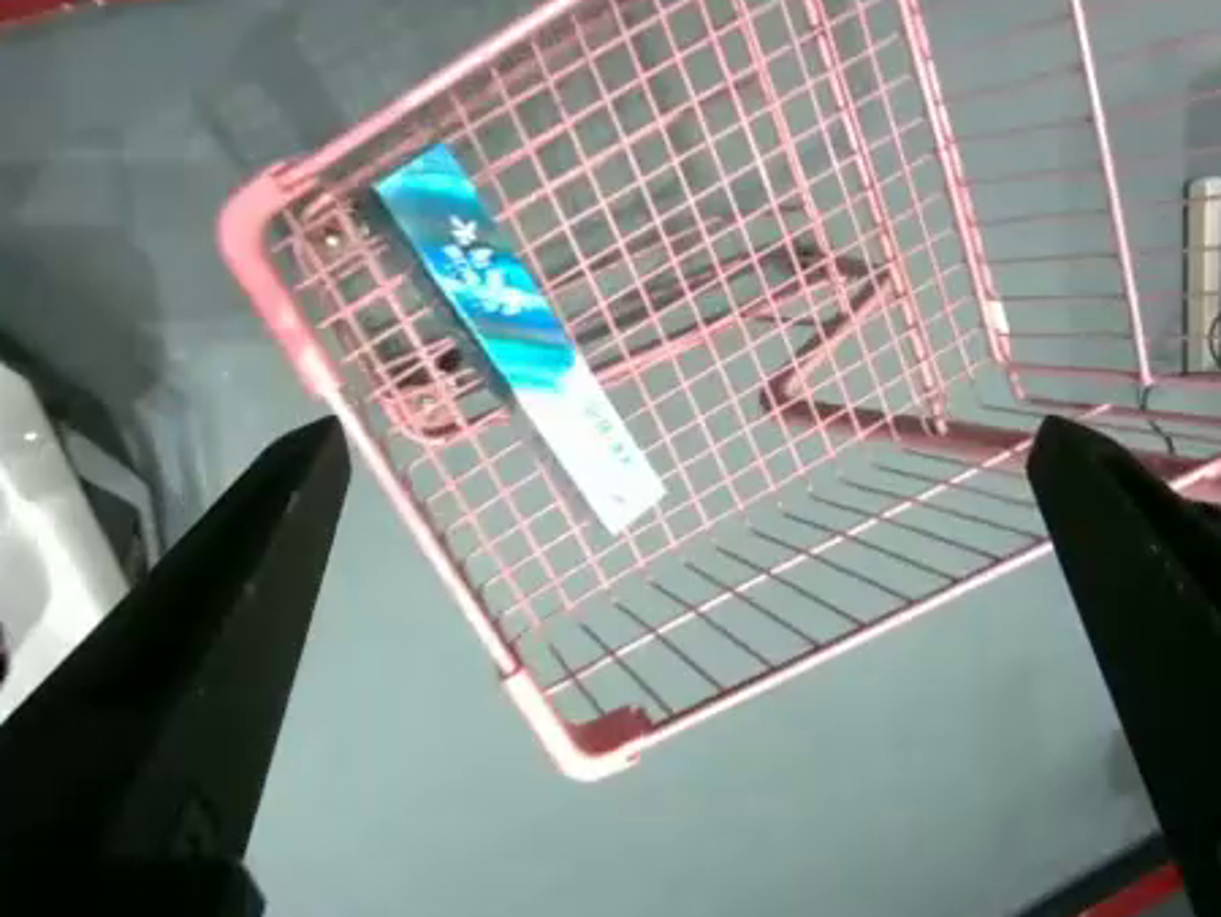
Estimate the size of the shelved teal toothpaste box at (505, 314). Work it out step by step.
True size ≈ 21.3 cm
Opposite edges: (409, 164), (634, 516)
Apparent size = √((634 − 409)² + (516 − 164)²) = 418 px
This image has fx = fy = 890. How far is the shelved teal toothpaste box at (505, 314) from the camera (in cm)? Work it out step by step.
Distance = focal length × true size / apparent size = 890 × 21.3 / 418 = 45.4 cm
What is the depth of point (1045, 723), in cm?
163.0
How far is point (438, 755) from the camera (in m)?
1.276
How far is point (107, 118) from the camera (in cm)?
86.8
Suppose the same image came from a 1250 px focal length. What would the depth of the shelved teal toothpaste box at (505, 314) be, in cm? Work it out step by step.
Distance = focal length × true size / apparent size = 1250 × 21.3 / 418 = 63.7 cm
